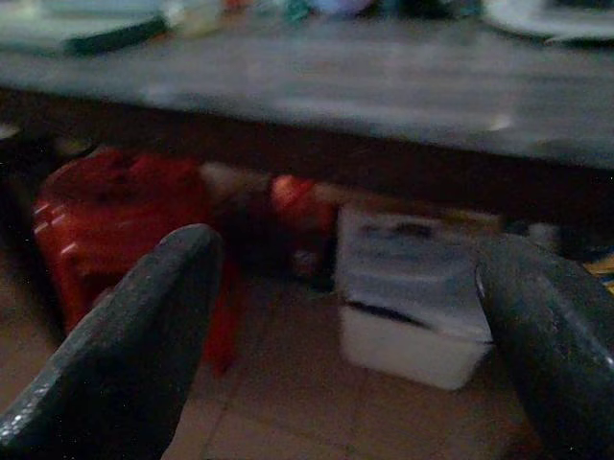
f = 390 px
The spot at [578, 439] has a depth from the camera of 6.4 centimetres.
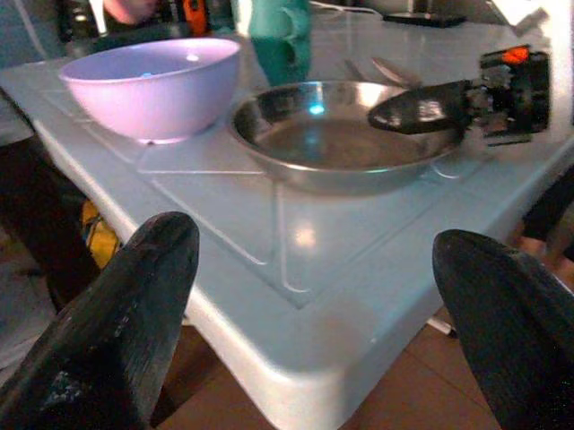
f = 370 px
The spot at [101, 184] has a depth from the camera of 26.4 centimetres.
